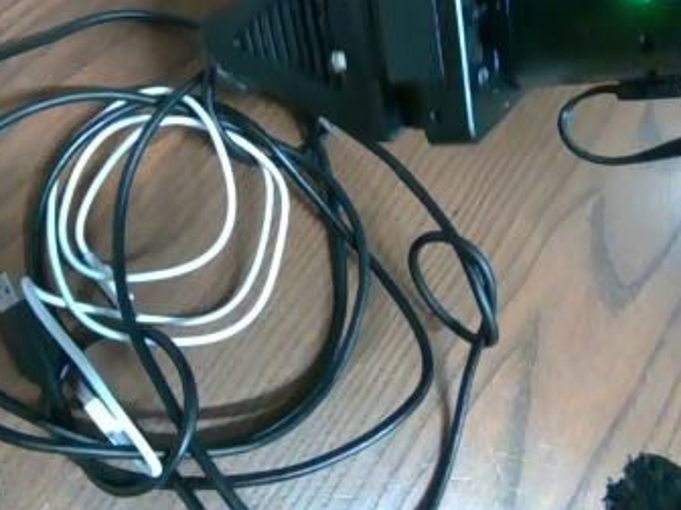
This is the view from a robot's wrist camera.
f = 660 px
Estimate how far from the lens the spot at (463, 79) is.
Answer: Maybe 167 millimetres.
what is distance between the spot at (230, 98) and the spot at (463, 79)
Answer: Looks like 153 millimetres.
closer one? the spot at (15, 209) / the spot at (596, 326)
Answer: Going with the spot at (15, 209).
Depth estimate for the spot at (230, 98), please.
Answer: The spot at (230, 98) sits about 295 millimetres away.
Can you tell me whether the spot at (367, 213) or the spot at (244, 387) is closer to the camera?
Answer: That's the spot at (244, 387).
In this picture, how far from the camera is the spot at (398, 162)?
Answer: Approximately 313 millimetres.
